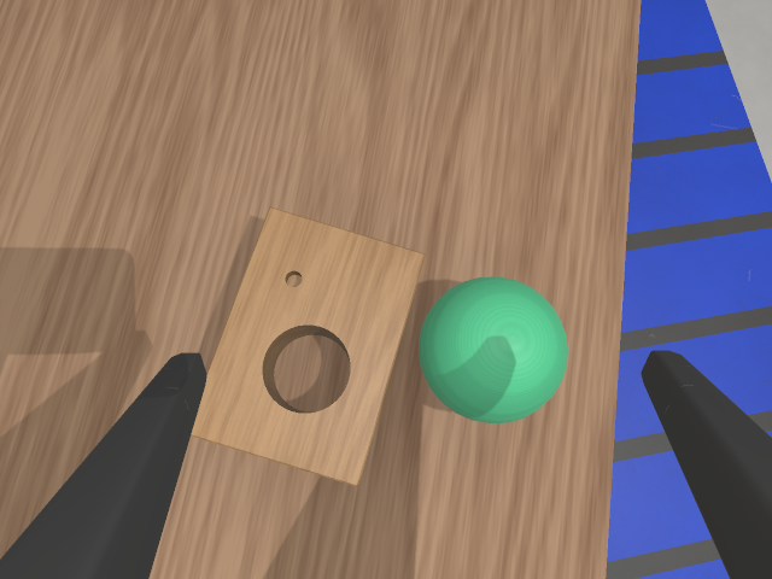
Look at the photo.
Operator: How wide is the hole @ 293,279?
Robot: 5 mm.
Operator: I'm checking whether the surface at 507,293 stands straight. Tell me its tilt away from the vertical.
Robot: 51°.
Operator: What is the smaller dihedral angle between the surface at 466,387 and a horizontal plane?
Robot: 50°.
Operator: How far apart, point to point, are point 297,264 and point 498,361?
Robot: 65 mm.
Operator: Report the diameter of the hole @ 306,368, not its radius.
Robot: 25 mm.
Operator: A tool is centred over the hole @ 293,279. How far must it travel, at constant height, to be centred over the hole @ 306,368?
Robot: 27 mm.
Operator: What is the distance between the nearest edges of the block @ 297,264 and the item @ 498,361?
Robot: 5 mm.
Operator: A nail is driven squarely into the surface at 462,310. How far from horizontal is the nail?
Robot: 47°.
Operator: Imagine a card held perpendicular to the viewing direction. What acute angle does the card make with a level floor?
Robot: 13°.
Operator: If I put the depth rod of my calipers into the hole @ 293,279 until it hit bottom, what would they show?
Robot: 4 mm.
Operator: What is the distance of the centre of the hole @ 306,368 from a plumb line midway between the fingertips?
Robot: 26 mm.
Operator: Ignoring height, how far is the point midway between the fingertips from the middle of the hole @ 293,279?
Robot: 43 mm.
